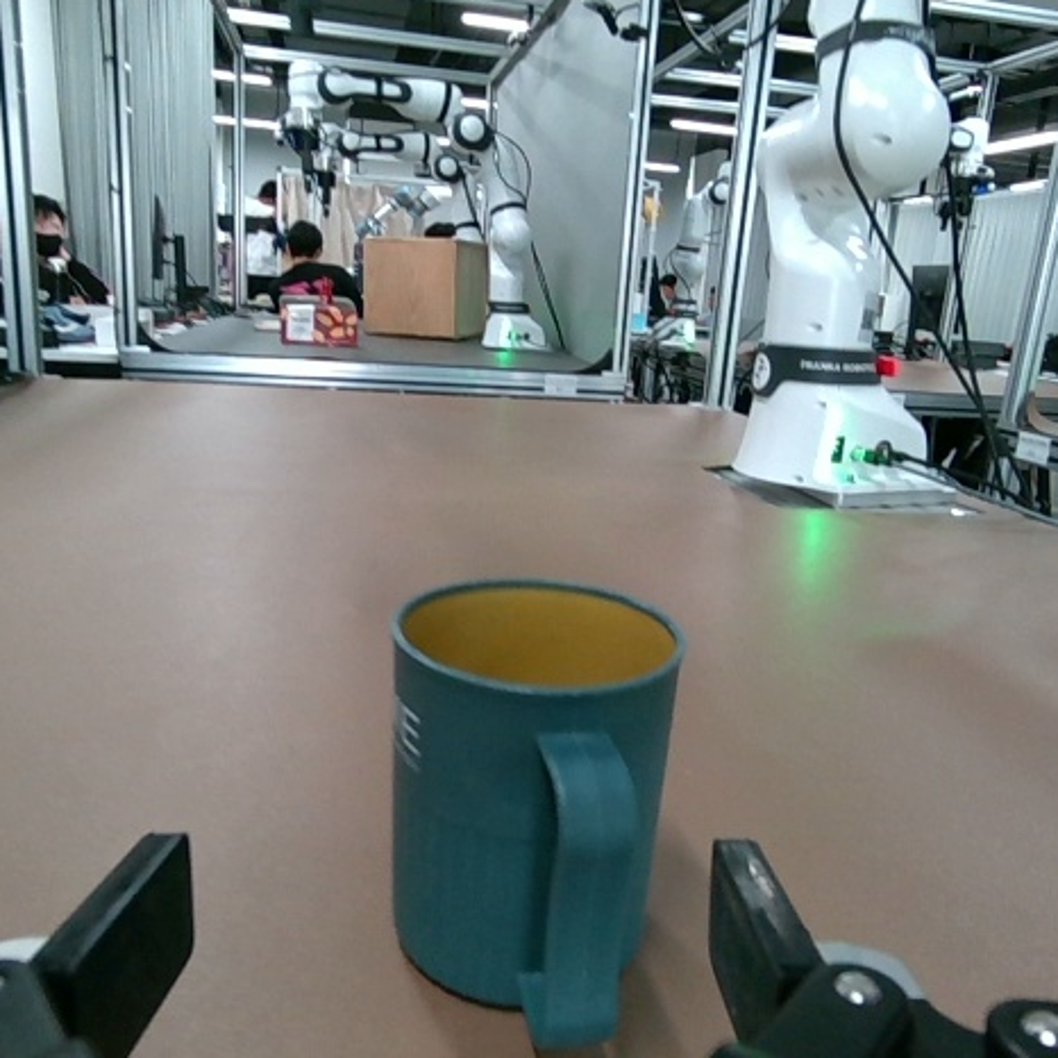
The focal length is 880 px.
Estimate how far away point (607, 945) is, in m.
0.198
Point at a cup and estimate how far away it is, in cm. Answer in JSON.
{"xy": [496, 847], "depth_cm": 21.4}
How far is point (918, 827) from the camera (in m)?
0.324
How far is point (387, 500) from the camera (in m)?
0.780
